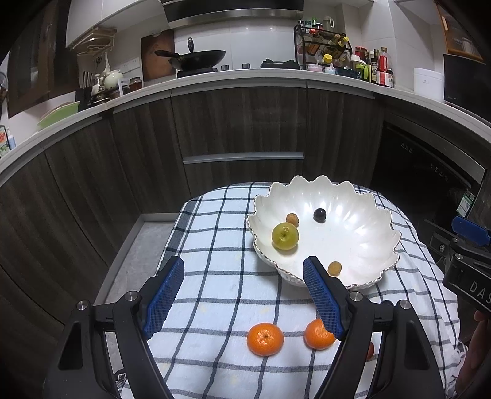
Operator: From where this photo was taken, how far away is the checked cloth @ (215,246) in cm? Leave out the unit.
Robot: 35.6
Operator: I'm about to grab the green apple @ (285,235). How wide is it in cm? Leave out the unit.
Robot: 4.7
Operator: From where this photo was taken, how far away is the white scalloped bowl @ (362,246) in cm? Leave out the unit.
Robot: 31.4
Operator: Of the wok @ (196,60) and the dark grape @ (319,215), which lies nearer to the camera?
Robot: dark grape
